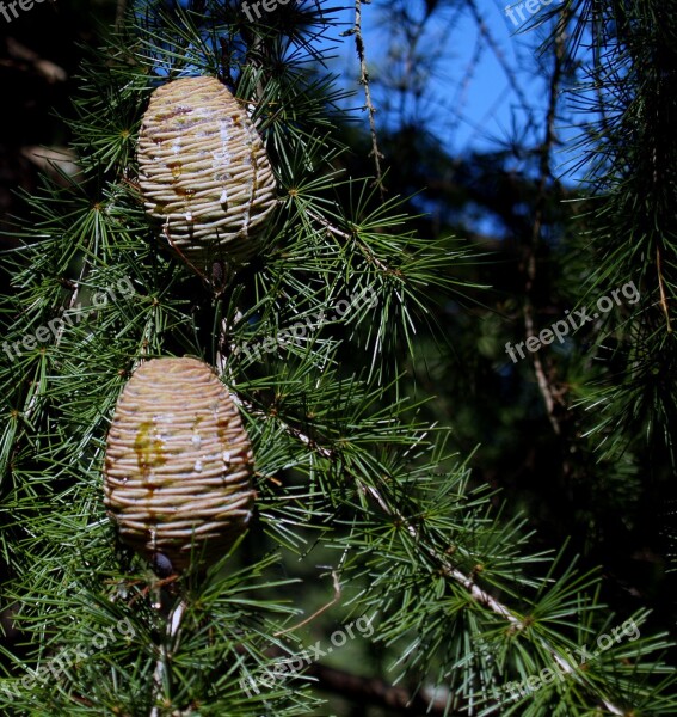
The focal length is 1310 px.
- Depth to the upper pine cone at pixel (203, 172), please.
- Depth: 55.5 centimetres.
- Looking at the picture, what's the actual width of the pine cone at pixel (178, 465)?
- 5.7 centimetres
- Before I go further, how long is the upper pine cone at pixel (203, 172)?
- Probably 8.2 centimetres.
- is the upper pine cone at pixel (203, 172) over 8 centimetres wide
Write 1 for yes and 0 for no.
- 0
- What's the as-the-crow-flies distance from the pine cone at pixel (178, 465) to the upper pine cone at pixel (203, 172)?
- Roughly 13.2 centimetres.
